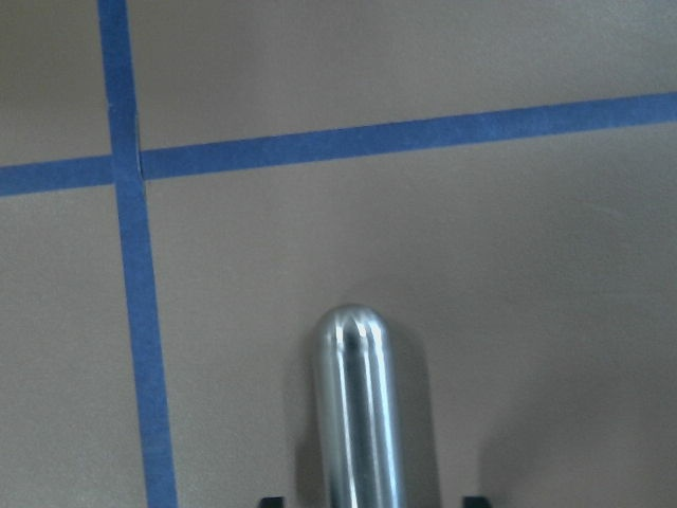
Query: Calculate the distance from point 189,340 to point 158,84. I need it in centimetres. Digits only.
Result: 8.5
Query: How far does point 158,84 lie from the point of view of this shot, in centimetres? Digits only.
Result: 16.3
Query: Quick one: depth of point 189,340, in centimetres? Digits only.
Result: 16.1
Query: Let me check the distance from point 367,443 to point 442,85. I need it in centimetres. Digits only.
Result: 11.5
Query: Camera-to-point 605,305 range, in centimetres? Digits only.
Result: 16.0
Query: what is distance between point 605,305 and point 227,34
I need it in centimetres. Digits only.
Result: 15.2
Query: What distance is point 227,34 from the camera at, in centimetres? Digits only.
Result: 16.3
